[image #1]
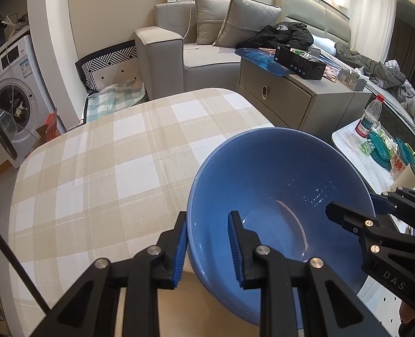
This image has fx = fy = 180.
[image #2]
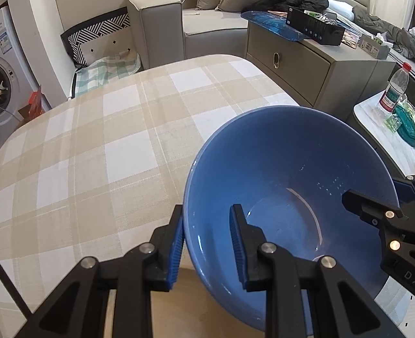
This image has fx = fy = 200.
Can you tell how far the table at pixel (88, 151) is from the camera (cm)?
28.4
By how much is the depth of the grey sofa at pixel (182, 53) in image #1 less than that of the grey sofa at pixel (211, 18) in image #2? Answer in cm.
13.5
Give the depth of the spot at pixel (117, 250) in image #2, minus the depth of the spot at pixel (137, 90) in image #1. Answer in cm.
-108.4
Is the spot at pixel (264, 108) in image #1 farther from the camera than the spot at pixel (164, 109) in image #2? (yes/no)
yes
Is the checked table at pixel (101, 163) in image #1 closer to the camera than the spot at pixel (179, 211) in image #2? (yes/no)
no
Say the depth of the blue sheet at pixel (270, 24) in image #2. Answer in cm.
51.7
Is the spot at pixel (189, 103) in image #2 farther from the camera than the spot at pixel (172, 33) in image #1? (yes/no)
no
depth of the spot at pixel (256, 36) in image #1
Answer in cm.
95.6
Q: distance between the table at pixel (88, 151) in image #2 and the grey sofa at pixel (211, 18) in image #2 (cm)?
103.6
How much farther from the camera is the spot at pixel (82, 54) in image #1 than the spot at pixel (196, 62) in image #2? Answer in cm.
56.0
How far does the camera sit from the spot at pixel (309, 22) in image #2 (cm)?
43.0
